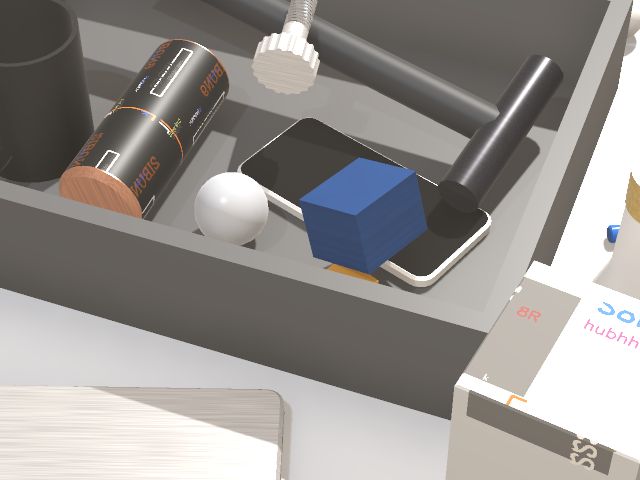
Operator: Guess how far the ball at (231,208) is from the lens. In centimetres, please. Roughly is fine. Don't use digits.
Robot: Eighty-two centimetres.
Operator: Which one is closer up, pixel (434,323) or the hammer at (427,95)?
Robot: Pixel (434,323).
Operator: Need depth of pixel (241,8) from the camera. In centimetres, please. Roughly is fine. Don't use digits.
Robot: Ninety-one centimetres.
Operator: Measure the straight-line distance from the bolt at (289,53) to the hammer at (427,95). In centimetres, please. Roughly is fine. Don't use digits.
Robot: Nine centimetres.
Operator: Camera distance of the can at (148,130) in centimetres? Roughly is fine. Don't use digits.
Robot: Eighty-five centimetres.
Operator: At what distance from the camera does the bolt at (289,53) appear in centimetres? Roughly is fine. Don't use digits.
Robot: Eighty-five centimetres.
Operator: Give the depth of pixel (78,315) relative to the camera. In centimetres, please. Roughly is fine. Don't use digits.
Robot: Eighty-two centimetres.
